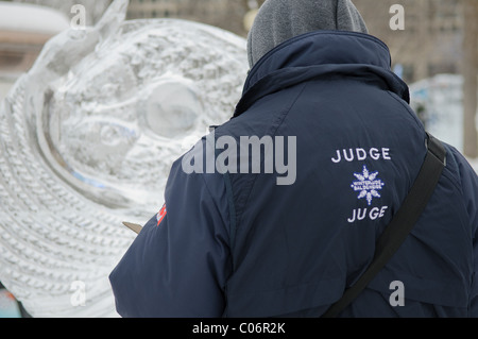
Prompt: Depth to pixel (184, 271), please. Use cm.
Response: 128 centimeters

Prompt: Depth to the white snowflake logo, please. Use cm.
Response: 129 centimeters

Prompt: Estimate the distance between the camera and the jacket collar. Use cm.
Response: 134 centimeters

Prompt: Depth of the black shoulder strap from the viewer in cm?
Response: 132 centimeters

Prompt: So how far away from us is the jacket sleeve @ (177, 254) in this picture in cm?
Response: 128 centimeters

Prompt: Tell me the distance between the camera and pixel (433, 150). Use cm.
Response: 138 centimeters

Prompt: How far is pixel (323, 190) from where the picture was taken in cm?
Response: 128 centimeters

